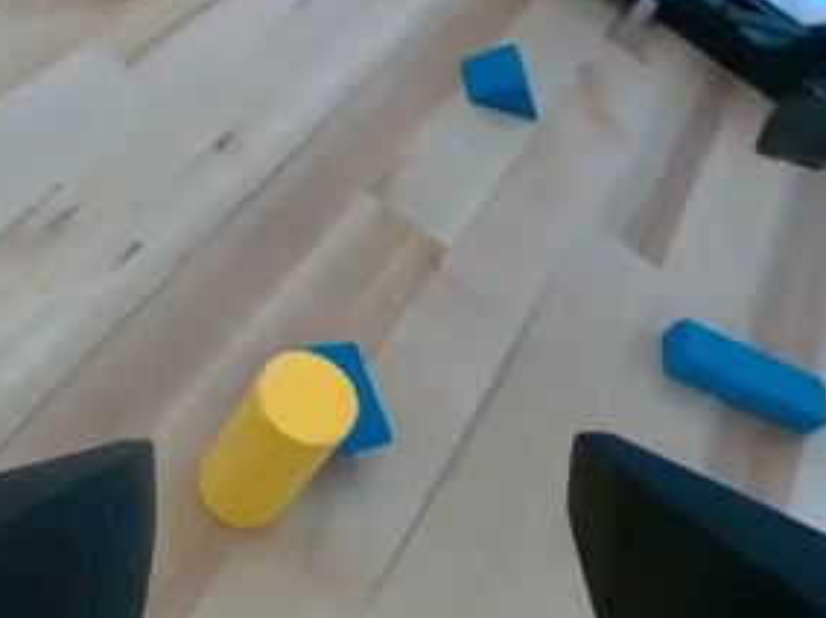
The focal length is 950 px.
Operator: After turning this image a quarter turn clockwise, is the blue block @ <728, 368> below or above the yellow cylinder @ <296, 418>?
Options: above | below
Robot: below
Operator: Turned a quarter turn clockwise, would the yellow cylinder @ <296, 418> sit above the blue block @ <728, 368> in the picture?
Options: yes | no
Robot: yes
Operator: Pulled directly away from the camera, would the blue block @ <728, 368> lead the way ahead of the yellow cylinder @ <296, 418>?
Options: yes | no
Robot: yes
